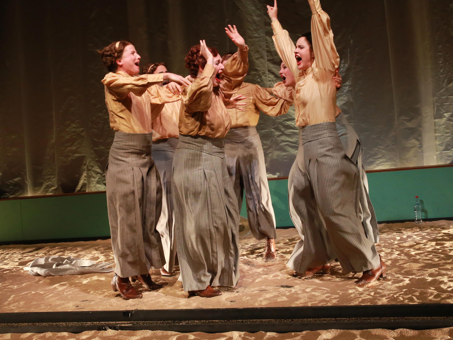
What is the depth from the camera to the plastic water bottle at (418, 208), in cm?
464.8
